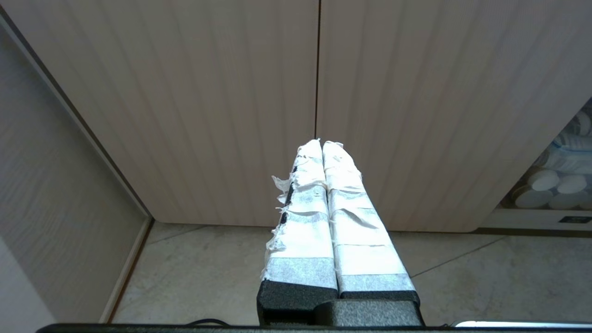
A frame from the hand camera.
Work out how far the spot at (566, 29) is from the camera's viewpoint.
About 38.1 cm
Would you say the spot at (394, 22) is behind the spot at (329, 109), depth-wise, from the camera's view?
No
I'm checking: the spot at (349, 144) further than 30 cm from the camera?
Yes
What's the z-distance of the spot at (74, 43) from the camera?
About 43.2 cm
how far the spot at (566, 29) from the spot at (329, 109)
About 31.9 cm
